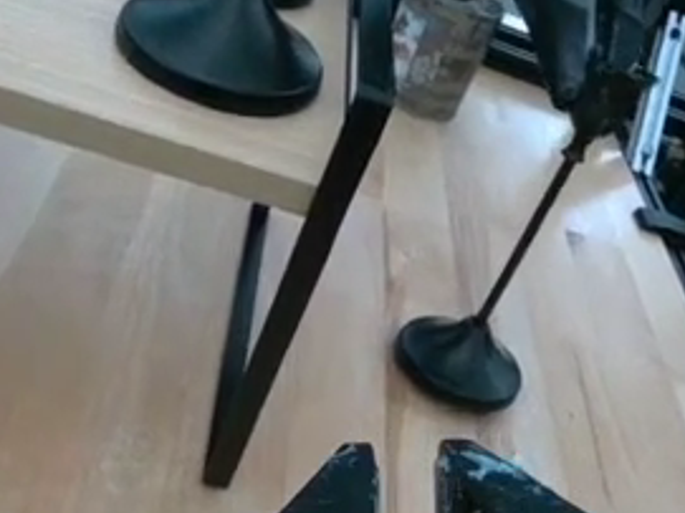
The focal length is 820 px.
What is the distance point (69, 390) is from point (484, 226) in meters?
0.317

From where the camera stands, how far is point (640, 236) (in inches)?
24.75

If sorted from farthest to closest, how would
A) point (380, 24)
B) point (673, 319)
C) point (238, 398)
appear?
point (673, 319), point (238, 398), point (380, 24)

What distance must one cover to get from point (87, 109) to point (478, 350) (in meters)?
0.264

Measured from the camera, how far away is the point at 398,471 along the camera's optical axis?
0.361 metres

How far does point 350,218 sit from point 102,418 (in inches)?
8.85

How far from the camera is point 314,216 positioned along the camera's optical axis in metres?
0.239

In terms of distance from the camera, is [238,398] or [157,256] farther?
[157,256]

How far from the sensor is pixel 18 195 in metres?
0.411

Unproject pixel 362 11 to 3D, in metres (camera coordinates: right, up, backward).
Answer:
(0.006, 0.075, -0.260)

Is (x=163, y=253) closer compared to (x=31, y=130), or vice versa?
(x=31, y=130)

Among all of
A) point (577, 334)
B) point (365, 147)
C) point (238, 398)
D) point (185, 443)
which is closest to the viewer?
point (365, 147)

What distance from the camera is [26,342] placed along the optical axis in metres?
0.342

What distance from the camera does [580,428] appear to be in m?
0.429

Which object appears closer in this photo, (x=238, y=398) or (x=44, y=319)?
(x=238, y=398)

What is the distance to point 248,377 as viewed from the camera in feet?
0.921

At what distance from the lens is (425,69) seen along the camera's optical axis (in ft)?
2.080

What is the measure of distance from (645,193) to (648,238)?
76mm

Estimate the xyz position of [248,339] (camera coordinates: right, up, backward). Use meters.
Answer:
(-0.045, -0.041, -0.391)

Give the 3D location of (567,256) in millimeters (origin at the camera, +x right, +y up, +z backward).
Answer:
(154, -1, -568)

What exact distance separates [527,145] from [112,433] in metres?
0.462

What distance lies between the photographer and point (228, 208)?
0.467m

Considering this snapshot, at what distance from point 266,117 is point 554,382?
268 millimetres
